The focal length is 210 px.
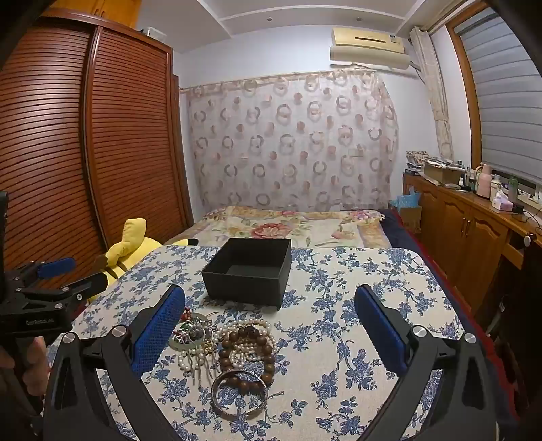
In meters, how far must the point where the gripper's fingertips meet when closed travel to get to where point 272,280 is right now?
0.165

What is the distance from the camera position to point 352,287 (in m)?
0.330

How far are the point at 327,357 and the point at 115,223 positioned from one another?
1055 millimetres

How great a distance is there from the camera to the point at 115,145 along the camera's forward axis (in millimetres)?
780

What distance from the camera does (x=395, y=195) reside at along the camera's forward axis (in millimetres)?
1992

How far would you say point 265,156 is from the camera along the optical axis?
213.0 cm

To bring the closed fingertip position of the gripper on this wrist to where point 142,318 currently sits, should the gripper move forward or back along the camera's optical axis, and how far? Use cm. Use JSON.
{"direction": "back", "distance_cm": 5.3}

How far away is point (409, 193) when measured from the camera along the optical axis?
5.806 ft

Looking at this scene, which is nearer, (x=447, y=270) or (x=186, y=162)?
(x=447, y=270)

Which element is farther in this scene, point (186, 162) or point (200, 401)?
point (186, 162)

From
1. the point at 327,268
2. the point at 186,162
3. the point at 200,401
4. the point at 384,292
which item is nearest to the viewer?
the point at 200,401

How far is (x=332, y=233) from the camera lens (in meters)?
1.201

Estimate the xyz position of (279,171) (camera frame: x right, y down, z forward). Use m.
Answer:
(0.099, -0.608, 2.170)

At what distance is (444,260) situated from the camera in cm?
117.2

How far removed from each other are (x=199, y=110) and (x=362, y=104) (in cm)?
180.1

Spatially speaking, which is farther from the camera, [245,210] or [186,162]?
[186,162]

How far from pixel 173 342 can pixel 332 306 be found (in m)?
0.245

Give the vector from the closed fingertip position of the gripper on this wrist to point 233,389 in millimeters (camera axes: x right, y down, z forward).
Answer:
(-43, 146, 54)

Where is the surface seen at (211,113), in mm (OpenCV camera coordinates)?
(-662, -1299, 2029)

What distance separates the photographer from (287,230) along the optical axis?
1.304 metres

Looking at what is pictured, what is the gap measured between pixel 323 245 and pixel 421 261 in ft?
2.403

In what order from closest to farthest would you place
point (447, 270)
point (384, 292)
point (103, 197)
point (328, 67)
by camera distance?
1. point (384, 292)
2. point (103, 197)
3. point (447, 270)
4. point (328, 67)

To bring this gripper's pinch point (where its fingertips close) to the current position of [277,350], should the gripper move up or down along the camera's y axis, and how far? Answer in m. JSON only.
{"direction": "down", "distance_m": 0.118}

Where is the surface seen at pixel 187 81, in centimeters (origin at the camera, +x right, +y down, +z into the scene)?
(-101.0, -179.5, 193.2)

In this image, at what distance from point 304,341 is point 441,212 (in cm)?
165.6

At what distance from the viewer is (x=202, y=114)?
2045 mm

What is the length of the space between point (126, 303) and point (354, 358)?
1.325 ft
